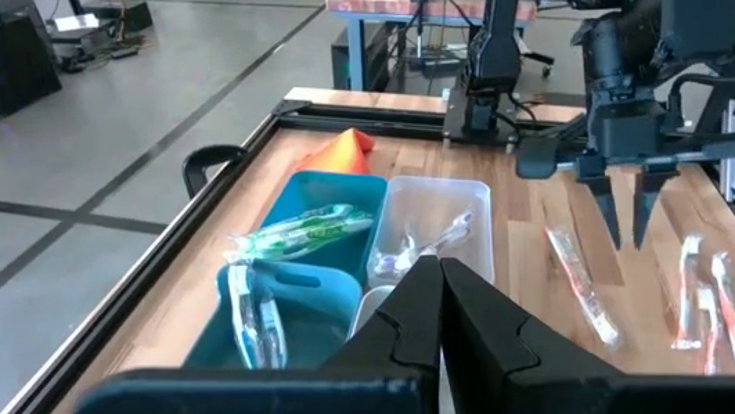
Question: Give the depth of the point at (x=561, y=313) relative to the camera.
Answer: About 18 in from the camera.

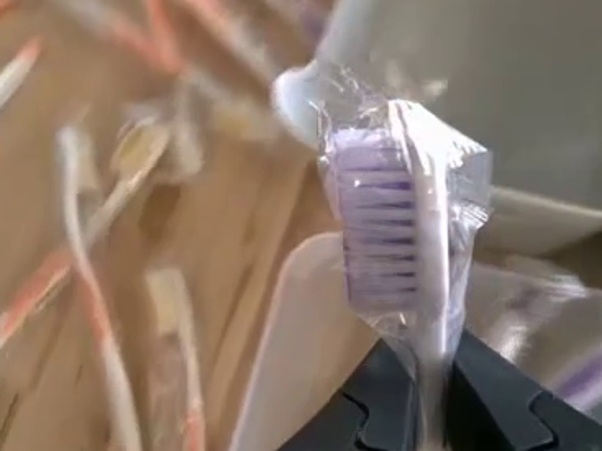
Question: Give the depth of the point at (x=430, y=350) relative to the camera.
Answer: About 3 in from the camera.

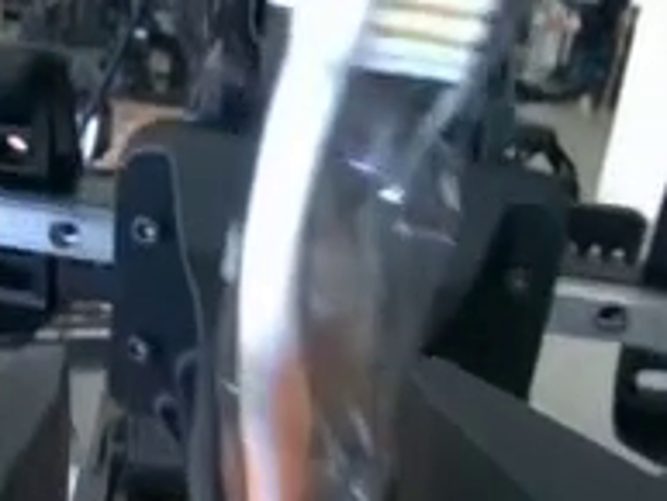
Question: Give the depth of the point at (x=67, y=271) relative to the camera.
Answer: About 9 in from the camera.

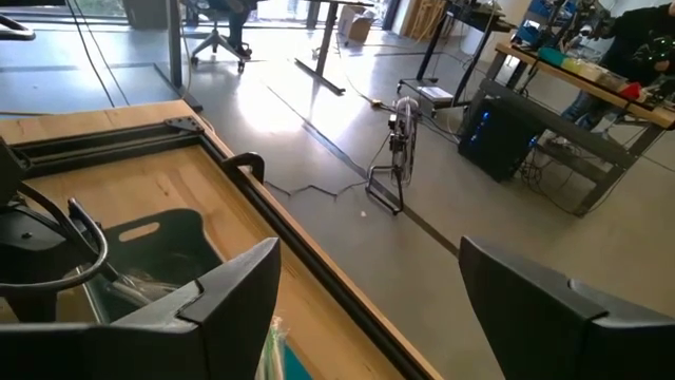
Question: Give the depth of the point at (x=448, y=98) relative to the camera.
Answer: About 128 in from the camera.

